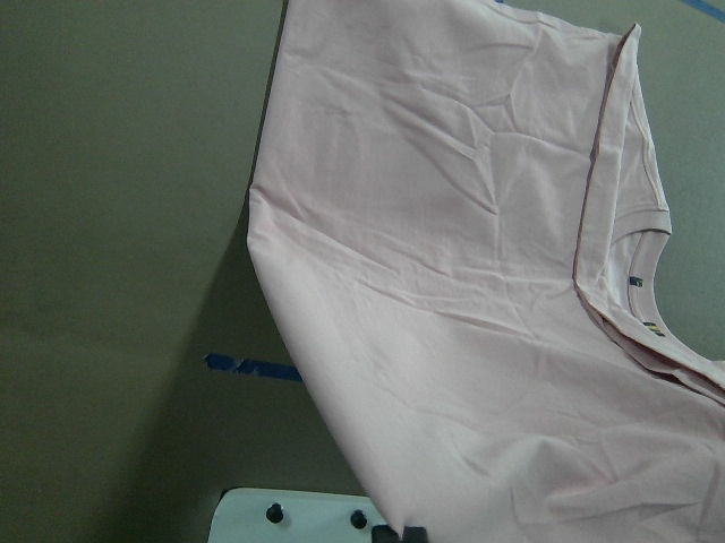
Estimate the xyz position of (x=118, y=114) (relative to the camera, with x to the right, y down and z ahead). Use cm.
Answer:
(-15.6, -10.2, 33.6)

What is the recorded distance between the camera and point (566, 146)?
17.36 inches

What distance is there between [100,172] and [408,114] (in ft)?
0.714

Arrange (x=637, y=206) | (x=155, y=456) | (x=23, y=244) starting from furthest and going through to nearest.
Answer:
(x=637, y=206)
(x=155, y=456)
(x=23, y=244)

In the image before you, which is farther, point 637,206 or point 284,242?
point 637,206

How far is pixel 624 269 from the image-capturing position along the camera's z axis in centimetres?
46.3

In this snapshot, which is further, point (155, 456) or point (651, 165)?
point (651, 165)

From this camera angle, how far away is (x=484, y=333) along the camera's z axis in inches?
15.59

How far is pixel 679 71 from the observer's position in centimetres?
48.2

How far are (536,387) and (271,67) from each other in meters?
0.298

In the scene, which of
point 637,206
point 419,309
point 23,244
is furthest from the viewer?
point 637,206

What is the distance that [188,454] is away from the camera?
0.349 metres

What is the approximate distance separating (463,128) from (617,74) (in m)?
0.160

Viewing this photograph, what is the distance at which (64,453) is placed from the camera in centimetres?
32.7

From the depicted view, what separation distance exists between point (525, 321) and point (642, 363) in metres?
0.102

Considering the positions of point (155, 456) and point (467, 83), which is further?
point (467, 83)

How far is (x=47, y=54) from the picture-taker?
1.061ft

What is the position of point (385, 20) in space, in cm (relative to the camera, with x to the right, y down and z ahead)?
(1.7, -18.9, 39.1)

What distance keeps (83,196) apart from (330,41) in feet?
0.650

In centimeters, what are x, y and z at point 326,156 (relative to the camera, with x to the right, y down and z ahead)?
(-2.6, -8.5, 37.8)

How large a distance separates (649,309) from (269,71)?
1.244ft

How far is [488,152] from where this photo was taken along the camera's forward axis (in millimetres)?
419

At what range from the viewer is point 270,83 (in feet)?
1.207
